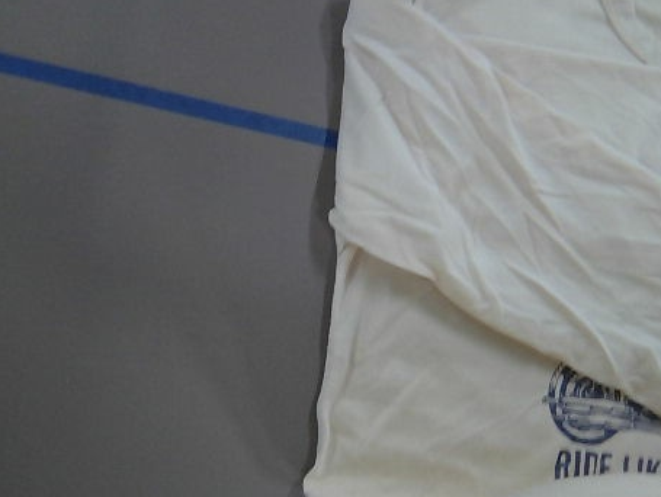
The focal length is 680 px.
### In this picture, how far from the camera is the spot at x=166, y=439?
I'd estimate 326 mm.

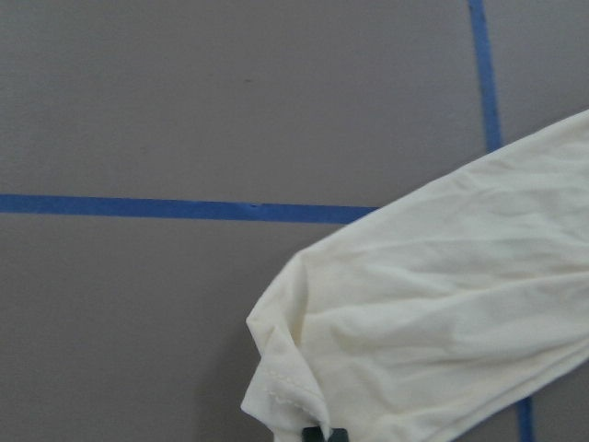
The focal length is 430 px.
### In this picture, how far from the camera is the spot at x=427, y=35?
I'd estimate 263 mm.

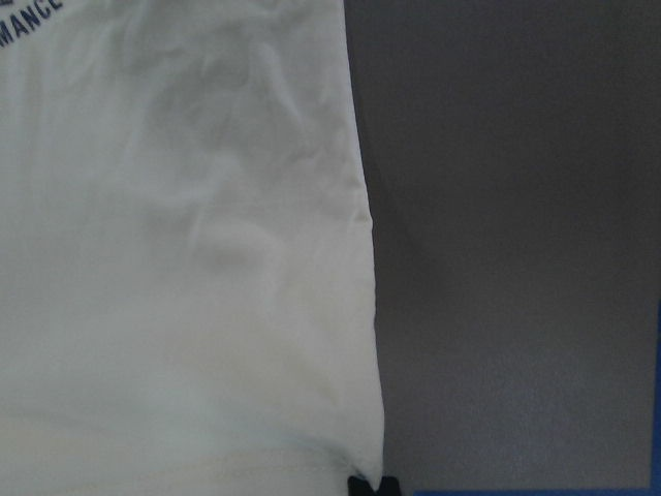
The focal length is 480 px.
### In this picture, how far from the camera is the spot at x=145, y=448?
I'd estimate 239 mm.

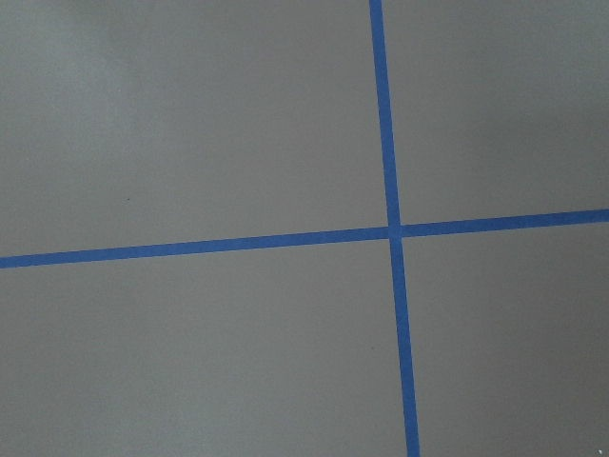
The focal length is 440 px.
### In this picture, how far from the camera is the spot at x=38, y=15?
I'd estimate 399 mm.

